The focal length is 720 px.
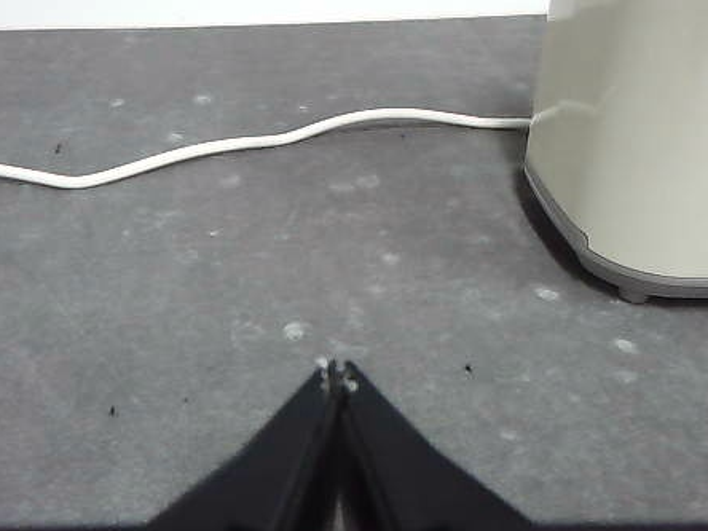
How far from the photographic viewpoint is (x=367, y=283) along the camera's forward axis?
1.175 feet

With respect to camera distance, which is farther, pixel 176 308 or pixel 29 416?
pixel 176 308

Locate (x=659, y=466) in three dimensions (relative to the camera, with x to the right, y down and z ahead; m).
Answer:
(0.111, 0.073, 0.269)

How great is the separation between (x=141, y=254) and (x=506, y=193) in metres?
0.215

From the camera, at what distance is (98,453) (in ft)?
0.882

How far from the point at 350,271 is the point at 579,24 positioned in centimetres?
15.8

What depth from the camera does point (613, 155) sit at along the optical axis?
0.316 meters

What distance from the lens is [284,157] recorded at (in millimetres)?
471

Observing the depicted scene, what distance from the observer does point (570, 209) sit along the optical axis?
1.163ft

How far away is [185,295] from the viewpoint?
0.347 metres

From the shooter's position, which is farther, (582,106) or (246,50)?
(246,50)

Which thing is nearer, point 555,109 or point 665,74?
point 665,74

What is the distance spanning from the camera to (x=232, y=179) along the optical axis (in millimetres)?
445

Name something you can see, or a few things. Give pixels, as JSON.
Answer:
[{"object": "white power cord", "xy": [184, 147]}]

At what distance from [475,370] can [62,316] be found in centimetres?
18.8

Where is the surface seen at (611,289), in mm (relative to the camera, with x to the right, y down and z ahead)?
(125, 12, 358)

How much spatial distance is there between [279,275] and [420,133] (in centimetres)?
19.2

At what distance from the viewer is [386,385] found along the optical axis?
300 mm
